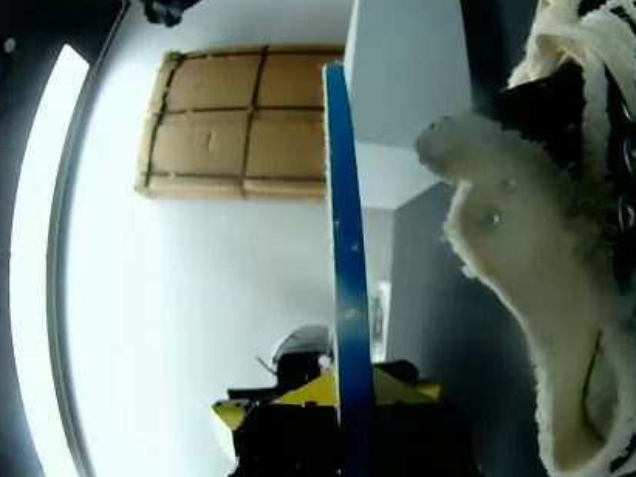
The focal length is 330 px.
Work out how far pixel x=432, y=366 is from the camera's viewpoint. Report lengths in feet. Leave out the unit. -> 1.3
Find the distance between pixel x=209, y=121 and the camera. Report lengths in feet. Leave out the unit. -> 4.8
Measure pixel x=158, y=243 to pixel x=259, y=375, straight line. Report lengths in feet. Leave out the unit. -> 2.7
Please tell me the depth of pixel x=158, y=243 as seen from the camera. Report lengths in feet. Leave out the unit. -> 5.1
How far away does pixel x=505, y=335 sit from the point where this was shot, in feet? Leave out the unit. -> 0.8
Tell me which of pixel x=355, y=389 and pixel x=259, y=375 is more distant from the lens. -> pixel x=259, y=375
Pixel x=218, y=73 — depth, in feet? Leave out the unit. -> 4.9
